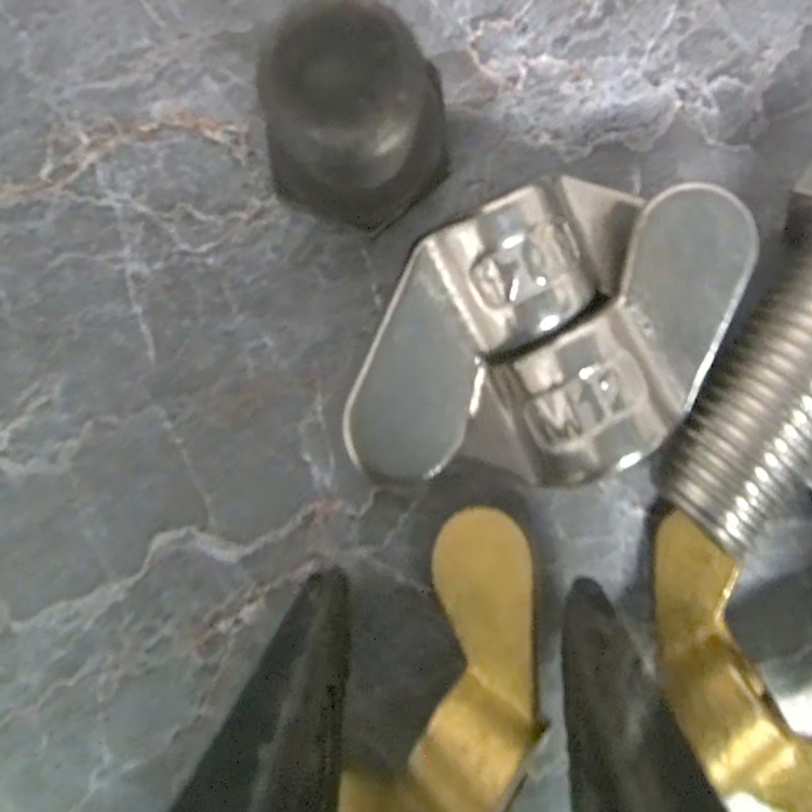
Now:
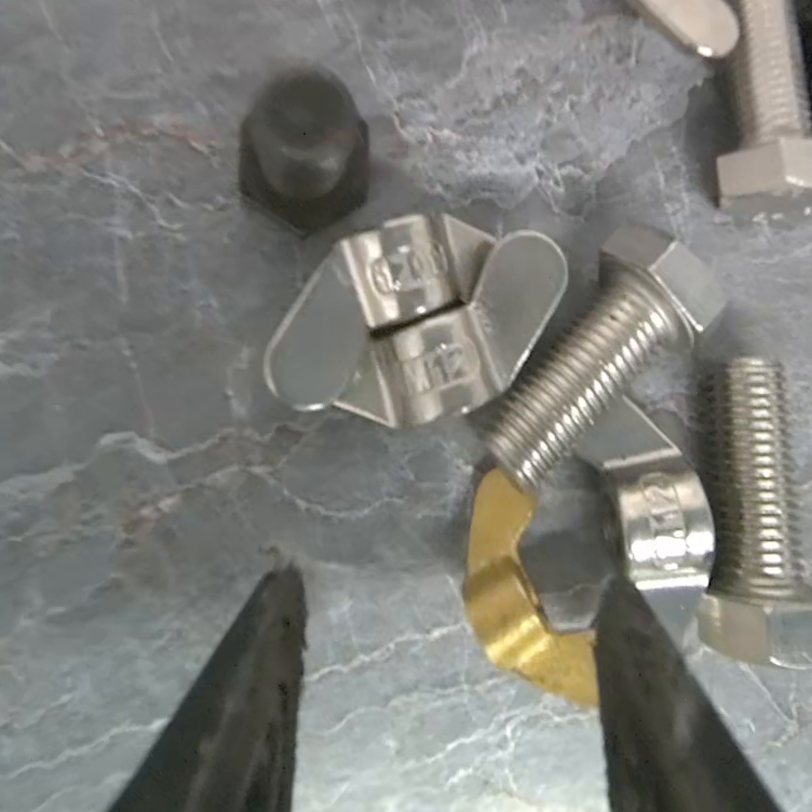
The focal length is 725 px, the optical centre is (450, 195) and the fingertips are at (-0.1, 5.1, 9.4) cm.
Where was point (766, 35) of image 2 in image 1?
out of view
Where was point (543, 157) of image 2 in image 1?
[684, 70]
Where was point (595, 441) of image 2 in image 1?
out of view
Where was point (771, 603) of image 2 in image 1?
out of view
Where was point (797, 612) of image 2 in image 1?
out of view
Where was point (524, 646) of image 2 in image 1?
[759, 762]
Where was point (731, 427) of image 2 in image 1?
out of view
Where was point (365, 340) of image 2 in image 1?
[478, 371]
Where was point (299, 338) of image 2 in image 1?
[389, 381]
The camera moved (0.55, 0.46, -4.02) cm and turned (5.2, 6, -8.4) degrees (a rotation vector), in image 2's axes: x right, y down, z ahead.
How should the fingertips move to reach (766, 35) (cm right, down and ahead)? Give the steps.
Same point in image 1: out of view, so can't triangulate
Estimated depth ≈ 15.4 cm
Right of the camera ≈ 6.7 cm
Down from the camera ≈ -3.2 cm
Offset = (right, down, depth) − fingertips = (6.7, -3.2, 15.4) − (-0.1, 5.1, 9.4) = (6.8, -8.3, 6.0) cm
Is that point where the fingertips would close? no
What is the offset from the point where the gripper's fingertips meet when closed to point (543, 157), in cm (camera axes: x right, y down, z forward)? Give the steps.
Same point in image 1: (684, 70)
Lens distortion: small
Without the rotation = (684, 70) rotated by (-5.2, -6, 8.4) degrees = (611, 168)
Disparity in x = 611 − 543 = 68 px
Pixels from centre = 611 − 450 = 161 px
Depth = (focal length × move right − pixels from centre × move ahead) / disparity = (725 × 0.55 − 161 × (-4.02)) / 68 = (398.75 − (-647.22)) / 68 = 1045.97 / 68 = 15.4 cm
Right of the camera = (x − centre x) × depth / focal length = (543 − 450) × 15.4 / 725 = 2.0 cm
Down from the camera = (y − centre y) × depth / focal length = (157 − 195) × 15.4 / 725 = -0.8 cm
Offset = (right, down, depth) − fingertips = (2.0, -0.8, 15.4) − (-0.1, 5.1, 9.4) = (2.1, -5.9, 6.0) cm
Is that point where the fingertips would close? no
